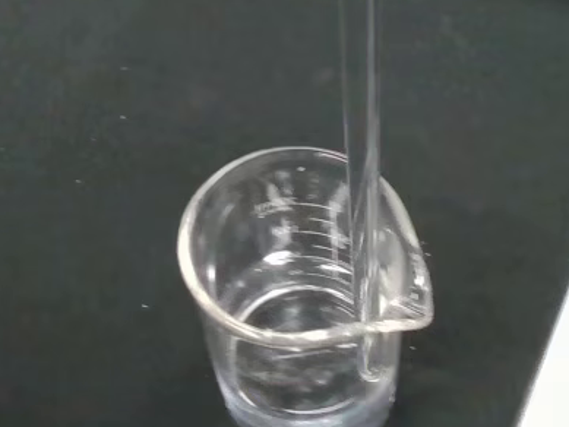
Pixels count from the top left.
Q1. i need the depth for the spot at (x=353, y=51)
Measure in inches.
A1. Close to 16.8 in.

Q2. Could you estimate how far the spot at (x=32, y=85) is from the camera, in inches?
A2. The depth is 16.8 in.

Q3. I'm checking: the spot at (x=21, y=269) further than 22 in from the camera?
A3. no

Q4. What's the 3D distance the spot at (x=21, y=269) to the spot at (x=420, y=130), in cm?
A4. My estimate is 18.3 cm.

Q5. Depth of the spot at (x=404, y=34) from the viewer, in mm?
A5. Its depth is about 434 mm.

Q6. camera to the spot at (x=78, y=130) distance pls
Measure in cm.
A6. Somewhere near 41.0 cm.

